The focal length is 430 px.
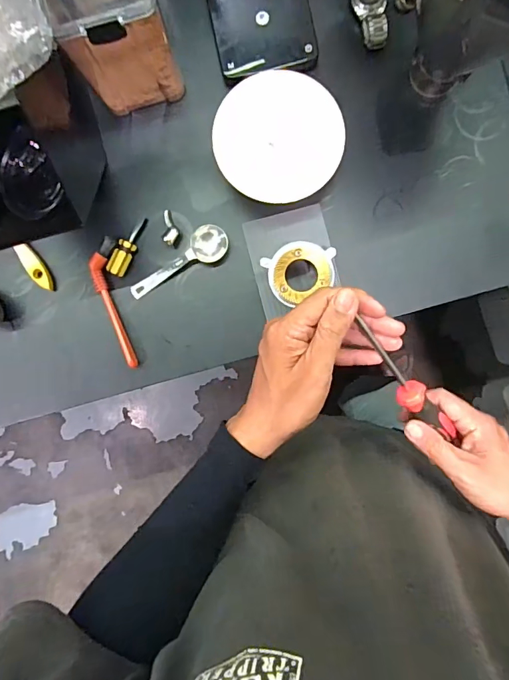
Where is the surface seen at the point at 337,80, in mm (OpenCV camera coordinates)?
(101, -316, 517)

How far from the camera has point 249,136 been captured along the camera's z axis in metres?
0.472

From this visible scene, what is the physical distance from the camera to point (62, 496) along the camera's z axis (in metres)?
1.520

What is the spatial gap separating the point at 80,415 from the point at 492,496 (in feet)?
4.593

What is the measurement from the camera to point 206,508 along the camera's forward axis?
363 millimetres

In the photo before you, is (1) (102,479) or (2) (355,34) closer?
(2) (355,34)

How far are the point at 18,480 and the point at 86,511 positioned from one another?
26.7cm

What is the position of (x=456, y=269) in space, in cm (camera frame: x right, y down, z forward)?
(25.3, -8.9, 53.3)

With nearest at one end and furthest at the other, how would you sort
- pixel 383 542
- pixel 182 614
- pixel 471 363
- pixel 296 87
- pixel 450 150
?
1. pixel 383 542
2. pixel 182 614
3. pixel 296 87
4. pixel 450 150
5. pixel 471 363

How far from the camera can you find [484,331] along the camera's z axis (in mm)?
1411

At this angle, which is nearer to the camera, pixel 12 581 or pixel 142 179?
pixel 142 179

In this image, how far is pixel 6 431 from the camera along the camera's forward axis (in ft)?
5.007

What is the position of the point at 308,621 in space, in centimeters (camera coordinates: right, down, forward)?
(2.8, 14.7, 22.8)

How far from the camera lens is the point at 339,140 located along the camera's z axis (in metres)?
0.465

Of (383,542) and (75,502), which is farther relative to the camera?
(75,502)

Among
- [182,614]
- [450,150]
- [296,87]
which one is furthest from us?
[450,150]

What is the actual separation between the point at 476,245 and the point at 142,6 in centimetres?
44.2

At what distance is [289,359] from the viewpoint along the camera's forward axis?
1.048ft

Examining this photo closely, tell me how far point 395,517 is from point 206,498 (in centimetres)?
15.1

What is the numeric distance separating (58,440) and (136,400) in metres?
0.316

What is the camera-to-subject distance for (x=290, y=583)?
26.3 cm

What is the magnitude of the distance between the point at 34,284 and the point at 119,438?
1059mm

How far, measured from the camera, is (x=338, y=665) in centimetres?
20.1
